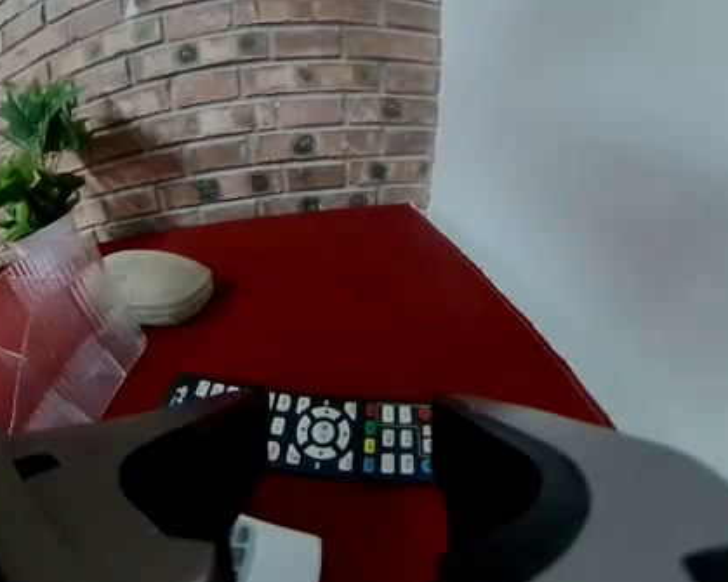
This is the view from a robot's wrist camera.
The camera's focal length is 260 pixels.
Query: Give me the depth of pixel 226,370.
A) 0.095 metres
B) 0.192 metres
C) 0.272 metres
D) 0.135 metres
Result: B
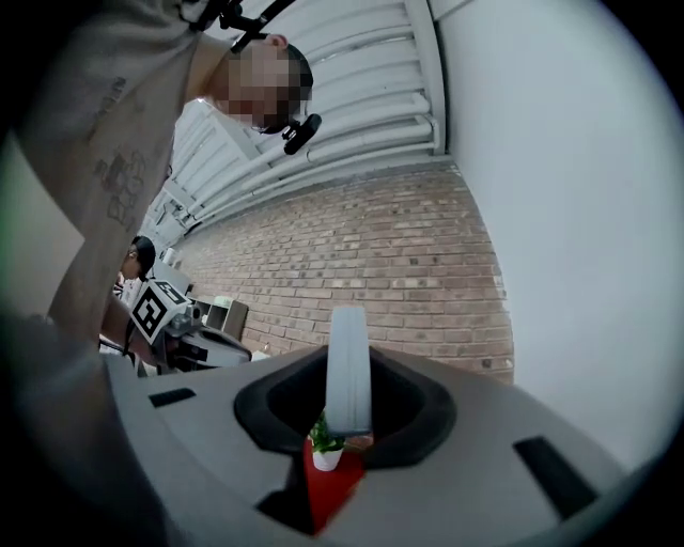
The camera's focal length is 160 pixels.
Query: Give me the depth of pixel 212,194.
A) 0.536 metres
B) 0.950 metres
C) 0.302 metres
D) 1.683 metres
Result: D
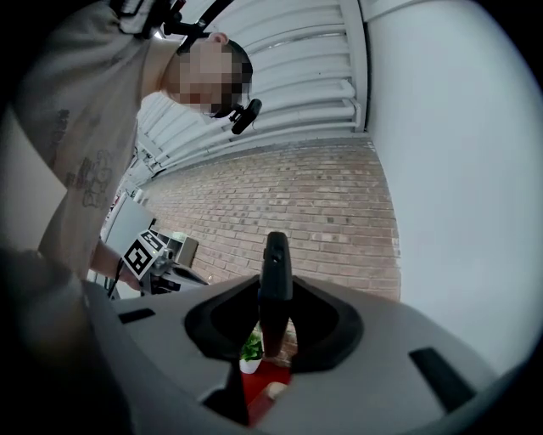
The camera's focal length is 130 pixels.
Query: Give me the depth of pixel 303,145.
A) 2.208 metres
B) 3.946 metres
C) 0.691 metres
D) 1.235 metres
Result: D
